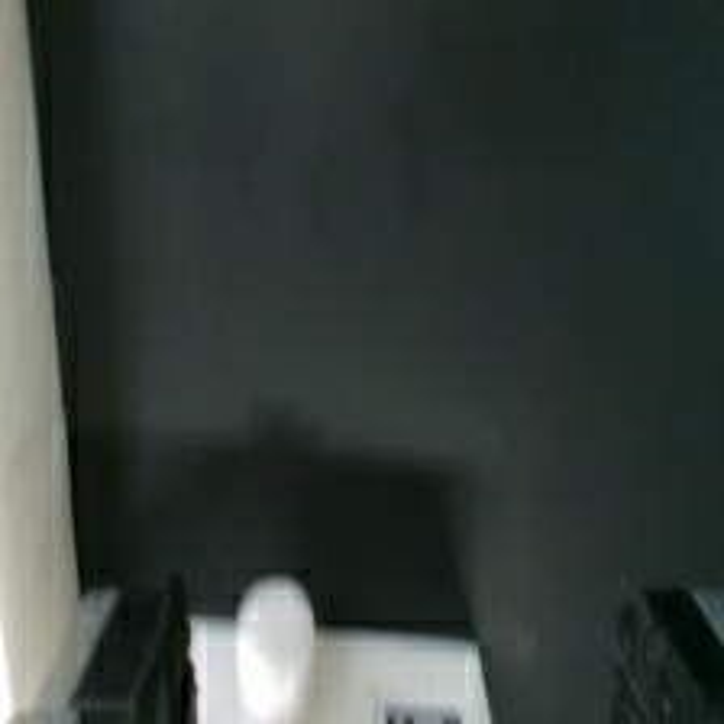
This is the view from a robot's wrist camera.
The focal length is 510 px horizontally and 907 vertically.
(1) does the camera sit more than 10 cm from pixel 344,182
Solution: yes
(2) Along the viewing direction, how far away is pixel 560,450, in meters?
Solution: 0.140
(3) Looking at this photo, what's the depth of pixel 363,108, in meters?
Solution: 0.124
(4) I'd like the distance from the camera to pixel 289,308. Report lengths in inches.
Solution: 5.2
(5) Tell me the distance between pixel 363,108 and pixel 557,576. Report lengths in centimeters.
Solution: 9.2
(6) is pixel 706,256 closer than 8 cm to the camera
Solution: no
